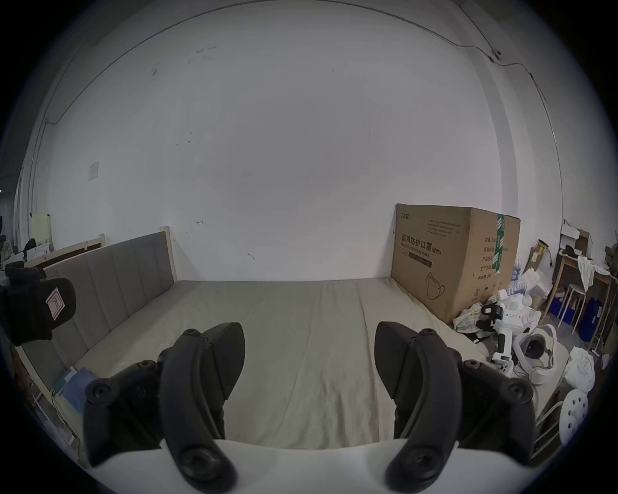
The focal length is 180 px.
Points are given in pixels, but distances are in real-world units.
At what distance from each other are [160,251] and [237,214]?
0.56 meters

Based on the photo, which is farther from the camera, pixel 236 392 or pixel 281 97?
pixel 281 97

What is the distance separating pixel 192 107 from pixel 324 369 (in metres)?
1.59

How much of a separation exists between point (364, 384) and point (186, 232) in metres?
1.23

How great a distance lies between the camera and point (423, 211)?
809mm

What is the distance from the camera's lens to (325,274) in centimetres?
113.1

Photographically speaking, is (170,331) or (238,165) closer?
(170,331)

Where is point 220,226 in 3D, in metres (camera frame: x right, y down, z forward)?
(-0.540, -0.127, 1.030)

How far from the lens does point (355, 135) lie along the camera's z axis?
947 mm

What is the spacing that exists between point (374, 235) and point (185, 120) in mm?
1492

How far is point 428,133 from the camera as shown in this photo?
939mm

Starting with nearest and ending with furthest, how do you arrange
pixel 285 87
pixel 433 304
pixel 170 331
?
1. pixel 170 331
2. pixel 433 304
3. pixel 285 87

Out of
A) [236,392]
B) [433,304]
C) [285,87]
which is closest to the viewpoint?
[236,392]

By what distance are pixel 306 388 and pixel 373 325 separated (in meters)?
0.38

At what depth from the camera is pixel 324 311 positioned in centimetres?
77.7

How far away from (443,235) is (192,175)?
1410 millimetres

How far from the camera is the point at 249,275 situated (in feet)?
3.63

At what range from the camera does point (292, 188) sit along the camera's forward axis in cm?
100.9

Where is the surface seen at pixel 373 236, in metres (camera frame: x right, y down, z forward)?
(0.411, -0.070, 1.106)

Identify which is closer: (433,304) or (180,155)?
(433,304)

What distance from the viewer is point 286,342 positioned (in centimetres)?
57.2

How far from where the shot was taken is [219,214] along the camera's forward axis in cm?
101.3

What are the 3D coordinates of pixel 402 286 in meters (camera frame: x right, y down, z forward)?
(0.572, 0.238, 1.002)
